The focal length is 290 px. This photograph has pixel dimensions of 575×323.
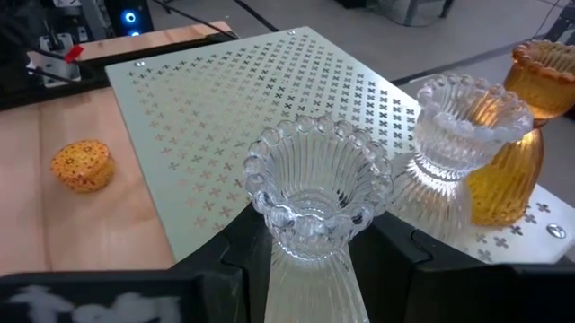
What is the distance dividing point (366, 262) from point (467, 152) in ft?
0.190

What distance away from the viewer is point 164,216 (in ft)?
0.542

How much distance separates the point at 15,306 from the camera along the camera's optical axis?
34mm

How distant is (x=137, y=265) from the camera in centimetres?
29.5

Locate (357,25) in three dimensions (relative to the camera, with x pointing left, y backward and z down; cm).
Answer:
(-69.3, -284.2, -132.2)

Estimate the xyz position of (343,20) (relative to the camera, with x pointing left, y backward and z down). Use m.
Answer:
(-0.574, -2.909, -1.407)

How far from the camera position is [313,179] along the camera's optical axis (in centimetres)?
10.6

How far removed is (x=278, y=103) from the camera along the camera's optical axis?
0.246 meters

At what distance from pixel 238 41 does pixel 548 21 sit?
4184mm

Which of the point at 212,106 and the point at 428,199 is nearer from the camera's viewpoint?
the point at 428,199

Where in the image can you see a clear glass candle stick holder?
(320,194)

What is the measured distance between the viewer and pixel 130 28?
183.2 cm

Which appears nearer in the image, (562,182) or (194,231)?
(194,231)

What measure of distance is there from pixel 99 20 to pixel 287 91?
1.435 metres

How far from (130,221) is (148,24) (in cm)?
193.2

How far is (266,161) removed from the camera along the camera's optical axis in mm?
94

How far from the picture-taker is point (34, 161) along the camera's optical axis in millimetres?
380

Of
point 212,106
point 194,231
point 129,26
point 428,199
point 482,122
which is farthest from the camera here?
point 129,26
